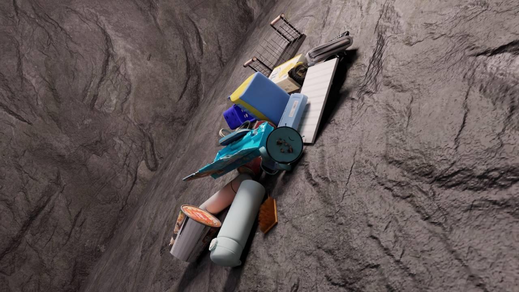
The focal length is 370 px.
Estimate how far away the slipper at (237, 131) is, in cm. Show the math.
Opposite edges: (219, 135), (252, 124)
Physical size parallel to the image plane ≈ 10.8 cm
Apparent size = √((252 − 219)² + (135 − 124)²) = 35 px
Depth = focal length × physical size / apparent size = 370 × 10.8 / 35 = 114.2 cm
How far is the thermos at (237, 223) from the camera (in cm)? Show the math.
Opposite edges: (251, 180), (221, 265)
Physical size parallel to the image plane ≈ 20.8 cm
Apparent size = √((251 − 221)² + (265 − 180)²) = 90 px
Depth = focal length × physical size / apparent size = 370 × 20.8 / 90 = 85.5 cm
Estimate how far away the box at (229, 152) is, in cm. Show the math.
Opposite edges: (182, 180), (268, 123)
Physical size parallel to the image plane ≈ 26.9 cm
Apparent size = √((268 − 182)² + (180 − 123)²) = 103 px
Depth = focal length × physical size / apparent size = 370 × 26.9 / 103 = 96.6 cm
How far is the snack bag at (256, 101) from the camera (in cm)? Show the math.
Opposite edges: (235, 90), (279, 123)
Physical size parallel to the image plane ≈ 17.1 cm
Apparent size = √((279 − 235)² + (123 − 90)²) = 55 px
Depth = focal length × physical size / apparent size = 370 × 17.1 / 55 = 115.0 cm
